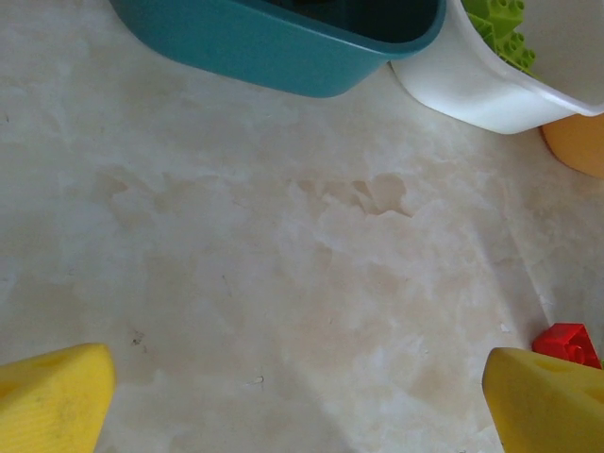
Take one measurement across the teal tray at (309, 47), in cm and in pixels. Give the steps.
Physical size ≈ 12.4 cm
Edge pixels: (152, 48), (422, 48)
Size in pixels = 422 - 152 = 270 px
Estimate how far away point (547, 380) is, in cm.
7.2
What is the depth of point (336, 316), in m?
0.197
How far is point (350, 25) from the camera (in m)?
0.231
